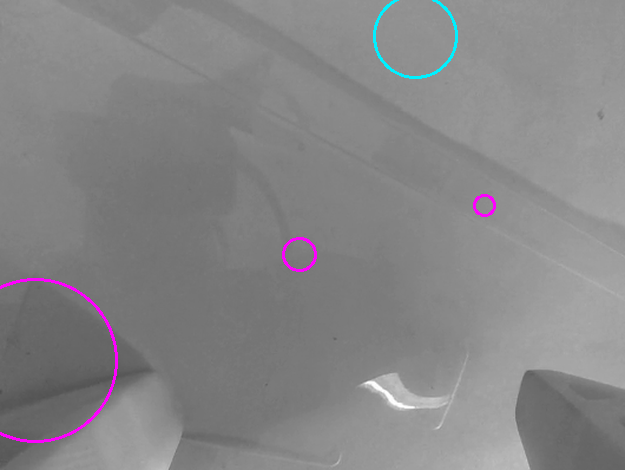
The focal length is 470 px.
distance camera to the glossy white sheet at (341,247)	96 mm
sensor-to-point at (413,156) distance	98 mm
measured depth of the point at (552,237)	114 mm
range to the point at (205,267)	88 mm
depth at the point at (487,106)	102 mm
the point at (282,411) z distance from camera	98 mm
